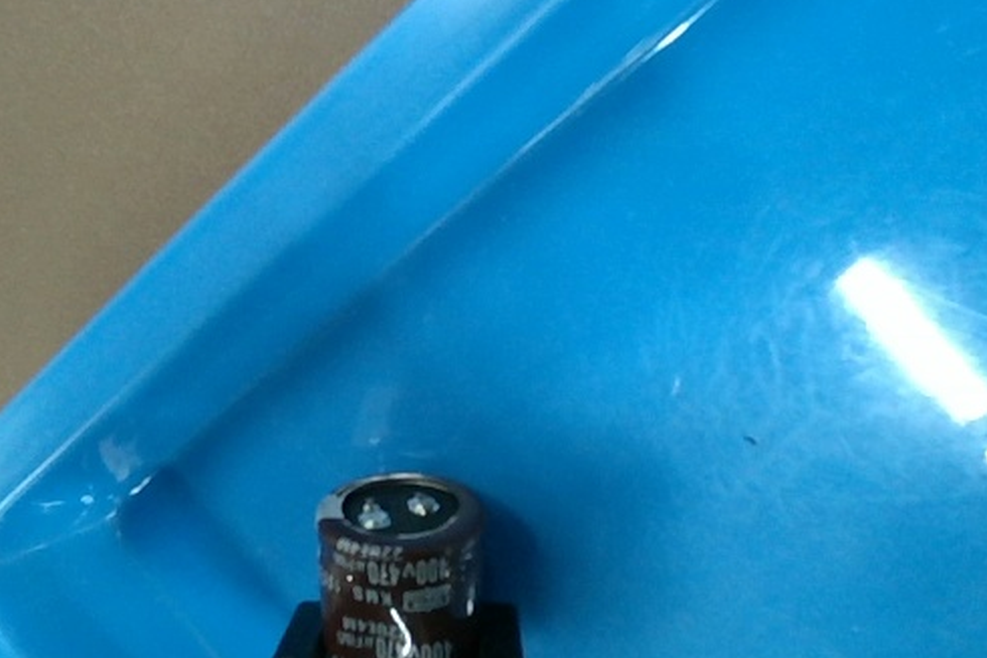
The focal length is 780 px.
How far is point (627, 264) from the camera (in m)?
0.135
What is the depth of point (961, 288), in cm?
12.6
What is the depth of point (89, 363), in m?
0.128
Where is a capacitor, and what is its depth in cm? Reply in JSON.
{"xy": [399, 592], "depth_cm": 13.1}
